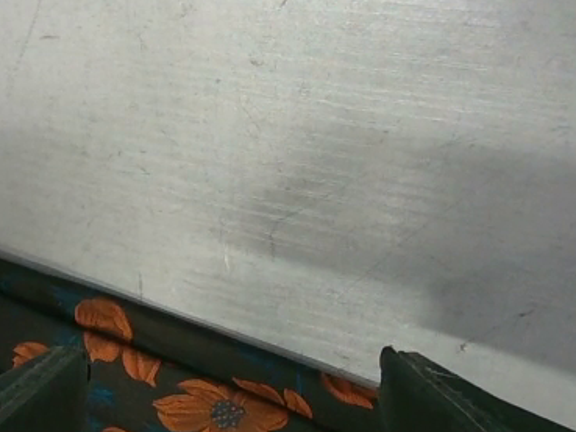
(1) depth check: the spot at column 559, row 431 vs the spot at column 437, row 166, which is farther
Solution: The spot at column 437, row 166.
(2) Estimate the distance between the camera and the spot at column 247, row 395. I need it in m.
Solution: 0.190 meters.
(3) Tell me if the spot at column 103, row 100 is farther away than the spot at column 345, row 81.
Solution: Yep.
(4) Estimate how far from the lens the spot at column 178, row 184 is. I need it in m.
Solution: 0.181 meters.
